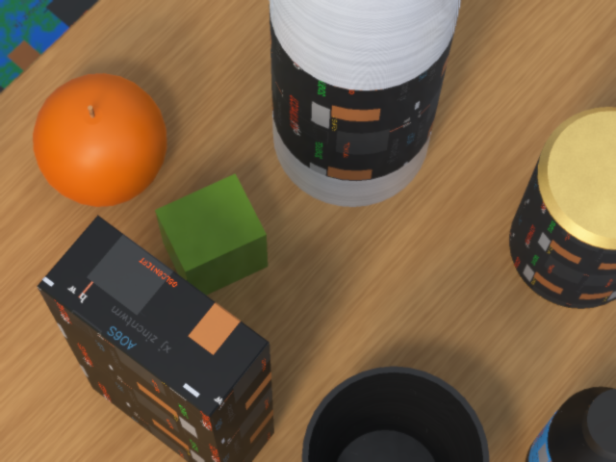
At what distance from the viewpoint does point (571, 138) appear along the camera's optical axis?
2.381 ft

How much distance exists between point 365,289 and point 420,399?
0.092 metres

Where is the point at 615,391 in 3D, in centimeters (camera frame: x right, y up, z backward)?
(13.8, -7.2, -67.2)

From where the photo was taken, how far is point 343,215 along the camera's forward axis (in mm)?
828

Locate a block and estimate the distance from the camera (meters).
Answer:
[214,236], 0.766 meters

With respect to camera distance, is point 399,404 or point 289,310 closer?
point 399,404

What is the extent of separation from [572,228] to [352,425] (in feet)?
0.503

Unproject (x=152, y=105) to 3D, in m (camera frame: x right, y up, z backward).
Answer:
(-0.083, 0.067, -0.796)

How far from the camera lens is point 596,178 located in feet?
2.358

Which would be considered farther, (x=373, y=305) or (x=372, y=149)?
(x=373, y=305)

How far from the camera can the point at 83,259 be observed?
0.622m

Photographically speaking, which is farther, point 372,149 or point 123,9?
point 123,9

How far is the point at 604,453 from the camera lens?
66.8 centimetres

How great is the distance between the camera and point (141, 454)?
783mm

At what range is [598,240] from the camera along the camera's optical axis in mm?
710

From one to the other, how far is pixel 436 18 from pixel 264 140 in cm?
22.2

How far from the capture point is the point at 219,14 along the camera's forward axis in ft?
2.847

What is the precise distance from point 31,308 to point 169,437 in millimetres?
119
